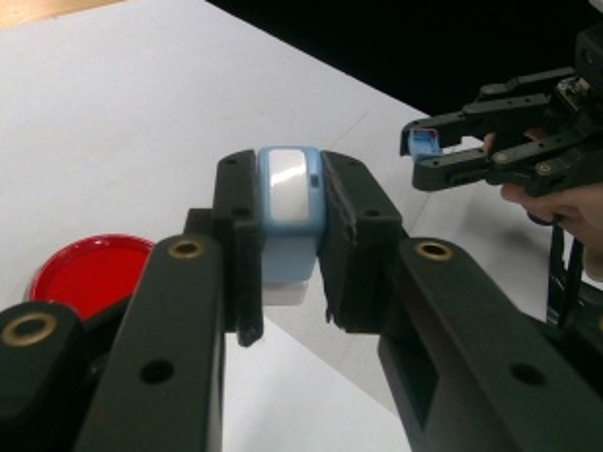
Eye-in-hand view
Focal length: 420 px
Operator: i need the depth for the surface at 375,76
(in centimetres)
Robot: about 74.3 centimetres
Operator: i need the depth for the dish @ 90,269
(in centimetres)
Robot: about 20.0 centimetres
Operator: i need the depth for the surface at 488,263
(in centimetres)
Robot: about 33.3 centimetres
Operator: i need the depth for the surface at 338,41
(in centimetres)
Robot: about 71.8 centimetres
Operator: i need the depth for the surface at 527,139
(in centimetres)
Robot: about 29.7 centimetres
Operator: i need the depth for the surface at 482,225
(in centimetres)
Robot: about 36.8 centimetres
